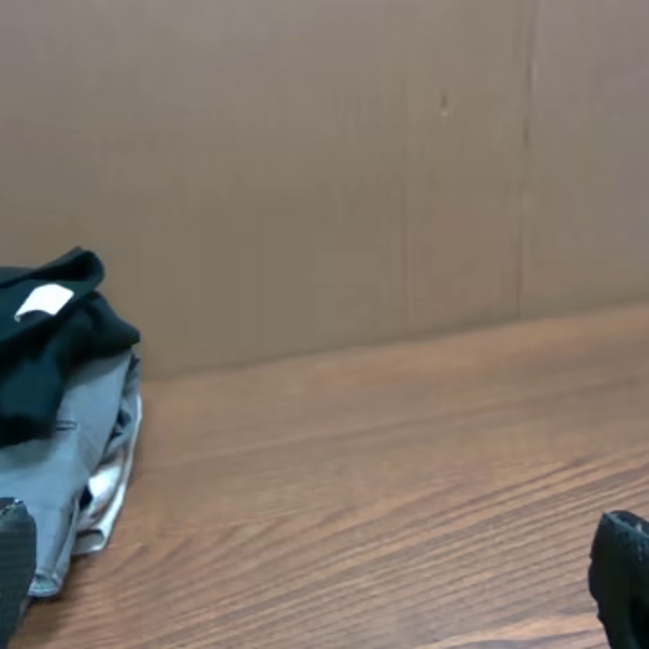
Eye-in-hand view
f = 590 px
Is the small white tag at column 49, row 296 less than 17 centimeters from the gripper's fingertips? -> Nope
